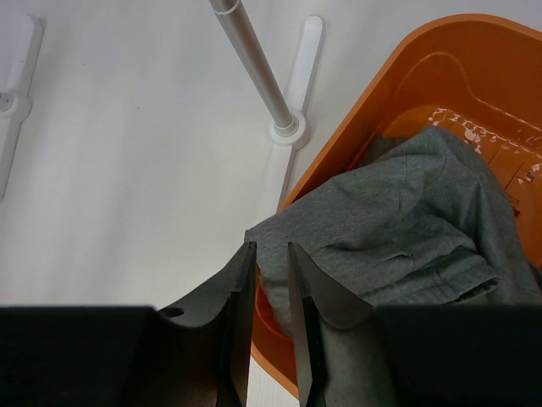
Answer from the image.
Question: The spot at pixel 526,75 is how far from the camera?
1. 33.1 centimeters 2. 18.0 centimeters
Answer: 1

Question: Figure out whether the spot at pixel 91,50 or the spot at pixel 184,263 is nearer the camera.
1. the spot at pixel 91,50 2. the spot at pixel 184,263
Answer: 2

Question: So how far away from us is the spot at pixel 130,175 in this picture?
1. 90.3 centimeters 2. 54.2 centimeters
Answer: 2

